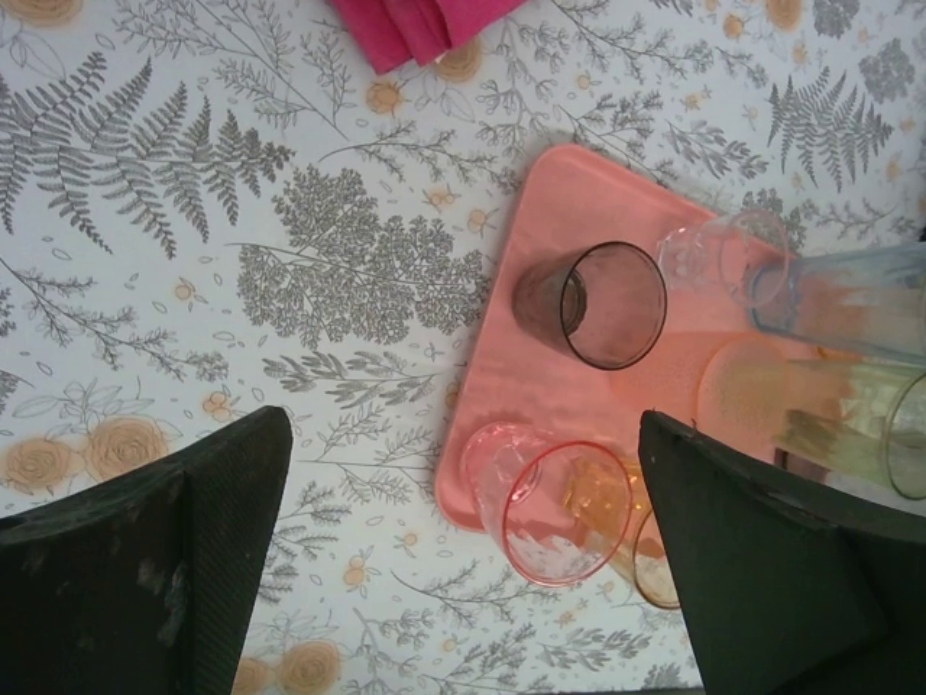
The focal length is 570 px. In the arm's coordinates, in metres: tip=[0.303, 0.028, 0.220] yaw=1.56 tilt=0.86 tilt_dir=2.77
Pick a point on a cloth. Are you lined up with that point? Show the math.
Cloth: at (394, 32)
Going straight down, the gripper lands at: (332, 354)
Error right in the image ≈ 0.033 m
Error up in the image ≈ 0.185 m
Image right, in the arm's axes = (cos(yaw), sin(yaw)) = (cos(1.56), sin(1.56)) = (0.011, 1.000)
Image up, in the arm's axes = (-sin(yaw), cos(yaw)) = (-1.000, 0.011)
Move = error right × image right + error up × image up = 0.033 × (0.011, 1.000) + 0.185 × (-1.000, 0.011) = (-0.185, 0.035) m
Goal = tip + move = (0.303, 0.028) + (-0.185, 0.035) = (0.118, 0.063) m
Distance to move = √((-0.185)² + 0.035²) = 0.188 m
Lined up (within 0.02 m)? 0.188 ≥ 0.02, so no
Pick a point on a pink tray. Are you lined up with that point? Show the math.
Pink tray: at (583, 201)
Going straight down, the gripper lands at: (332, 354)
Error right in the image ≈ 0.174 m
Error up in the image ≈ 0.102 m
Image right, in the arm's axes = (cos(yaw), sin(yaw)) = (cos(1.56), sin(1.56)) = (0.011, 1.000)
Image up, in the arm's axes = (-sin(yaw), cos(yaw)) = (-1.000, 0.011)
Move = error right × image right + error up × image up = 0.174 × (0.011, 1.000) + 0.102 × (-1.000, 0.011) = (-0.100, 0.175) m
Goal = tip + move = (0.303, 0.028) + (-0.100, 0.175) = (0.203, 0.203) m
Distance to move = √((-0.100)² + 0.175²) = 0.202 m
Lined up (within 0.02 m)? 0.202 ≥ 0.02, so no
